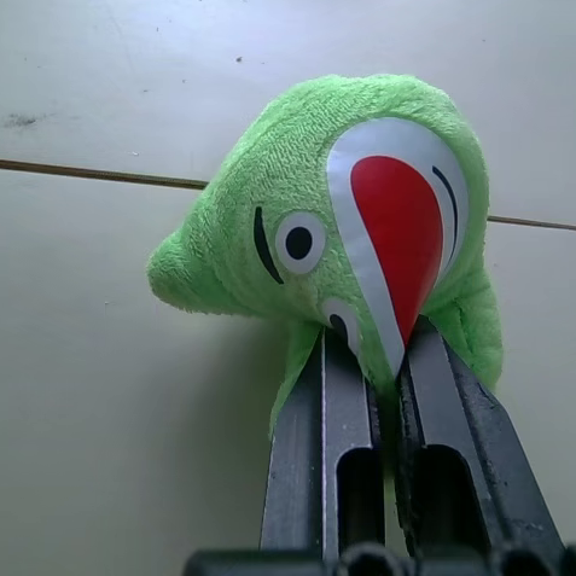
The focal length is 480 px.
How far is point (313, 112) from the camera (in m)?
0.087
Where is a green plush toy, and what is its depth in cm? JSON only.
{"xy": [339, 220], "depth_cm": 7.8}
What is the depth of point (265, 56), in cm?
18.2
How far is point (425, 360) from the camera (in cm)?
7.5
